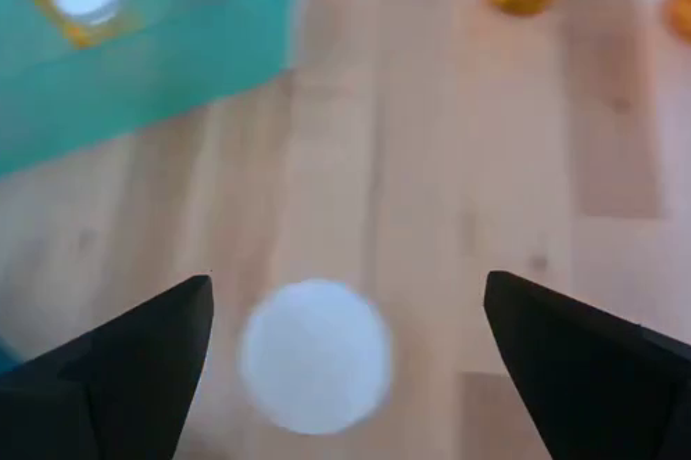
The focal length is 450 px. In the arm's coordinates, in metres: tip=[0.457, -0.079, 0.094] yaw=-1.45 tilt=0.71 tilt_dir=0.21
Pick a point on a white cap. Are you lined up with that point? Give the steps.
White cap: pixel (315, 356)
Spot straight below the gripper: (345, 312)
Gap right in the picture ≈ -0.010 m
Gap up in the picture ≈ -0.012 m
Picture right, in the arm's axes = (cos(yaw), sin(yaw)) = (cos(-1.45), sin(-1.45)) = (0.121, -0.993)
Picture up, in the arm's axes = (-sin(yaw), cos(yaw)) = (0.993, 0.121)
Move = gap right × picture right + gap up × picture up = -0.010 × (0.121, -0.993) + (-0.012) × (0.993, 0.121) = (-0.013, 0.008) m
Target = tip + move = (0.457, -0.079) + (-0.013, 0.008) = (0.444, -0.071) m
Distance to move = √((-0.013)² + 0.008²) = 0.015 m
Lined up (within 0.02 m)? 0.015 < 0.02, so yes
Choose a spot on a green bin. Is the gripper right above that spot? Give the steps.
Green bin: pixel (65, 100)
Spot straight below the gripper: (345, 312)
Gap right in the picture ≈ -0.120 m
Gap up in the picture ≈ 0.097 m
Picture right, in the arm's axes = (cos(yaw), sin(yaw)) = (cos(-1.45), sin(-1.45)) = (0.121, -0.993)
Picture up, in the arm's axes = (-sin(yaw), cos(yaw)) = (0.993, 0.121)
Move = gap right × picture right + gap up × picture up = -0.120 × (0.121, -0.993) + 0.097 × (0.993, 0.121) = (0.082, 0.131) m
Target = tip + move = (0.457, -0.079) + (0.082, 0.131) = (0.539, 0.052) m
Distance to move = √(0.082² + 0.131²) = 0.155 m
Lined up (within 0.02 m)? 0.155 ≥ 0.02, so no
